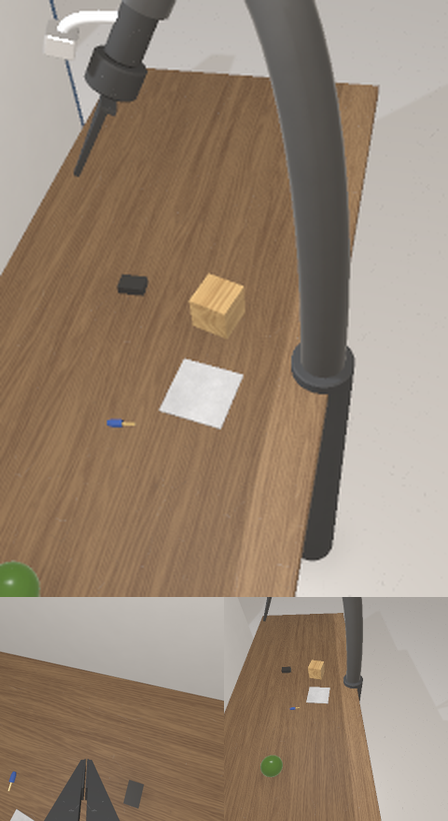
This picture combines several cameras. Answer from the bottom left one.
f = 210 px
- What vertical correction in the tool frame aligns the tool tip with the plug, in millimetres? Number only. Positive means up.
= -152
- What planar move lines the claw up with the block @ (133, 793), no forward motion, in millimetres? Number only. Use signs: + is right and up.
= +79, -150
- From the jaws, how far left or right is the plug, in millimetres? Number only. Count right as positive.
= -163
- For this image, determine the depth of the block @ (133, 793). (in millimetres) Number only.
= 373
